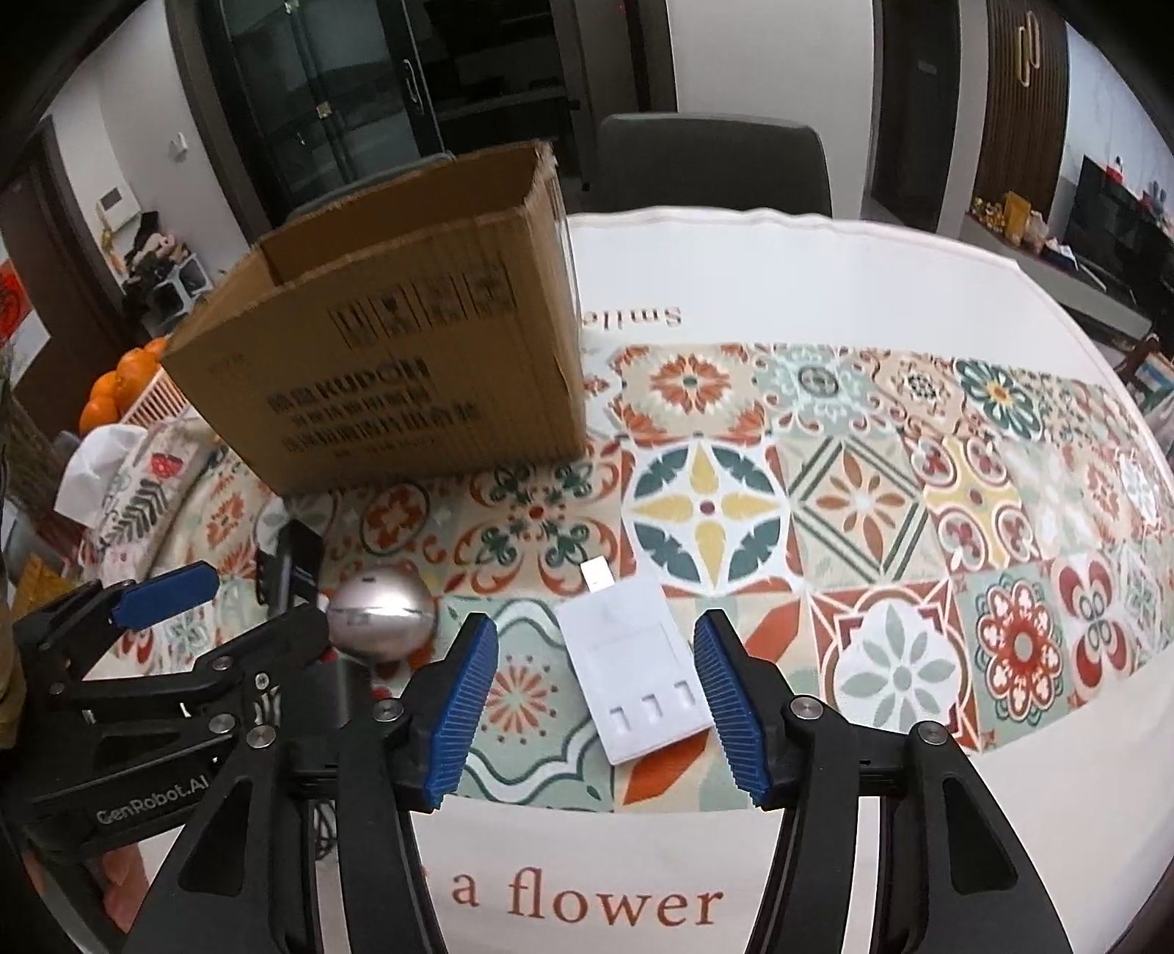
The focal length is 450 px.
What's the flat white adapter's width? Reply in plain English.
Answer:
About 4.6 centimeters across.
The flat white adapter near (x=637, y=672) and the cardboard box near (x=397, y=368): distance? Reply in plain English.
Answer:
They're about 17.1 centimeters apart.
